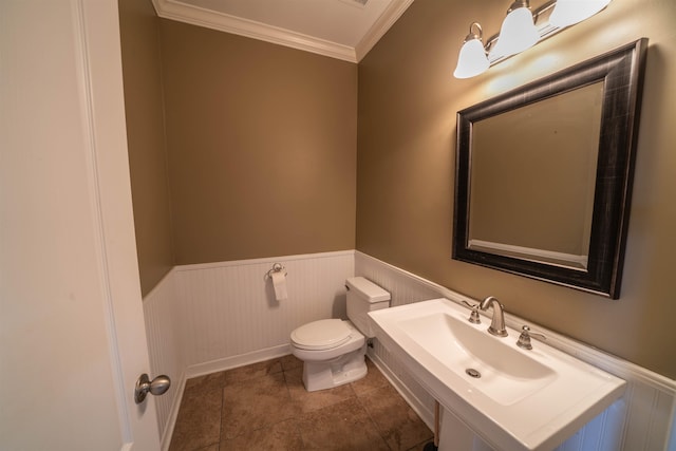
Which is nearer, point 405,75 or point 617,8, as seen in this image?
point 617,8

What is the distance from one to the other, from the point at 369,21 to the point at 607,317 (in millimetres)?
2151

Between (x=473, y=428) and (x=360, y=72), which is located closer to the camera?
(x=473, y=428)

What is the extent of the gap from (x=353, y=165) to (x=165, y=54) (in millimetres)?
1581

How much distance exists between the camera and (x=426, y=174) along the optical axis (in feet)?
4.63

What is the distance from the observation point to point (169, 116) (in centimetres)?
163

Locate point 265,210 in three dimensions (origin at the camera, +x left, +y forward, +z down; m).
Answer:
(0.61, 1.96, -0.12)

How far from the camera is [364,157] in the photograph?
6.76 feet

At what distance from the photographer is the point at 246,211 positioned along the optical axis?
6.24 feet

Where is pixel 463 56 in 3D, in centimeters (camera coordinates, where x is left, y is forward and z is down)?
(-55, 102, -74)

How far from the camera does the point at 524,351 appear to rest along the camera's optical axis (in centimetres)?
84

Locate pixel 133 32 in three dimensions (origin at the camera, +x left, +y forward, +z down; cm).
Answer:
(100, 114, -95)

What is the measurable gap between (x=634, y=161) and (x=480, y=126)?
534 mm

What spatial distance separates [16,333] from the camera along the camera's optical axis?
32 centimetres

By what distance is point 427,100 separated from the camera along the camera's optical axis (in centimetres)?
138

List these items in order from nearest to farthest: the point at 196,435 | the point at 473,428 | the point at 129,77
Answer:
the point at 473,428
the point at 129,77
the point at 196,435

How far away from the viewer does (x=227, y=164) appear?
1806 mm

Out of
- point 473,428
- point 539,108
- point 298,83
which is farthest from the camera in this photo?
point 298,83

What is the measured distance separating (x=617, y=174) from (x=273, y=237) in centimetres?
193

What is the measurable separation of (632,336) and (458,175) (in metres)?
0.80

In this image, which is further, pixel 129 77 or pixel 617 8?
pixel 129 77

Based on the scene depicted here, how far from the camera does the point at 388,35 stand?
168 centimetres

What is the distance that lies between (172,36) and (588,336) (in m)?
2.72
